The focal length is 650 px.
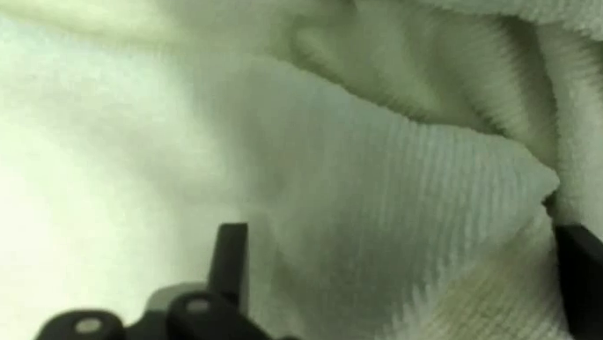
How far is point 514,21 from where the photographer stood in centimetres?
14.8

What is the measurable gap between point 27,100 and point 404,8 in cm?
10.2

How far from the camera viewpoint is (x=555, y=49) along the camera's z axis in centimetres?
14.2

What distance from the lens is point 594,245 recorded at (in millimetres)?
148

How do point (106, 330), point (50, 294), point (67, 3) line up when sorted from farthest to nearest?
1. point (50, 294)
2. point (67, 3)
3. point (106, 330)

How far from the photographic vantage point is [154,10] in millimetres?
166

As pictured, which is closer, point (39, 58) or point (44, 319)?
point (39, 58)

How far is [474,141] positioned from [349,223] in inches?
1.34

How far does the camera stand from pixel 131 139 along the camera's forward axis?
173 millimetres

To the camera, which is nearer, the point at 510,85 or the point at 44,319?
the point at 510,85

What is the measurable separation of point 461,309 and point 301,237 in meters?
0.041

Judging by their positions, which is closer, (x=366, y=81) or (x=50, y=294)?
(x=366, y=81)

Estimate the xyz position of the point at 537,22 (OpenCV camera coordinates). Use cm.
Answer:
(5.0, -3.2, 14.0)

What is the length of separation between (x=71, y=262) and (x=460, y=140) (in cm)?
11.8

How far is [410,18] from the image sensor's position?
0.157m

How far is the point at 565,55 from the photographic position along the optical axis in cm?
14.2

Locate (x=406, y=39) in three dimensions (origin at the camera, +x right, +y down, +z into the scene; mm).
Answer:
(26, -32, 159)

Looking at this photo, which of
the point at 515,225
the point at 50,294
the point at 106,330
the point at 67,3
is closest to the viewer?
the point at 106,330

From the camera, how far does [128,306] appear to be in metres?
0.189

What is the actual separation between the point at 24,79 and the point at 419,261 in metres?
0.112

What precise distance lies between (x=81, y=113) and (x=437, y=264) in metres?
0.100

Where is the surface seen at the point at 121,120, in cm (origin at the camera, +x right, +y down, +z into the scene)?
(-4.8, -1.3, 17.1)

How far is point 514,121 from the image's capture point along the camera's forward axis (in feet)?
0.502
